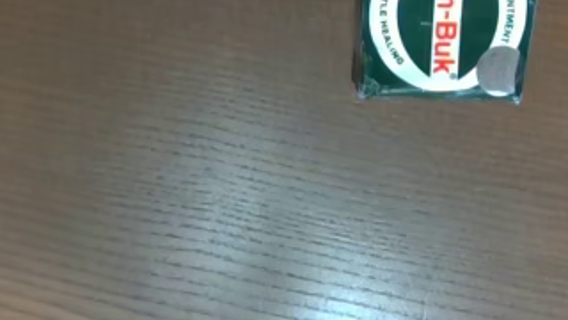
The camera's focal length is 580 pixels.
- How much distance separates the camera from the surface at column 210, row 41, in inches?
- 9 in
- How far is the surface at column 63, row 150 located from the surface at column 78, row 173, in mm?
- 12 mm
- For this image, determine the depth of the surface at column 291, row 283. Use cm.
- 26 cm
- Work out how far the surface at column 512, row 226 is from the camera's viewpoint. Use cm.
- 24 cm
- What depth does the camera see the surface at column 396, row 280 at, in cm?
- 25 cm
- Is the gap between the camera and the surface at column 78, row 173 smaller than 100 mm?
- no
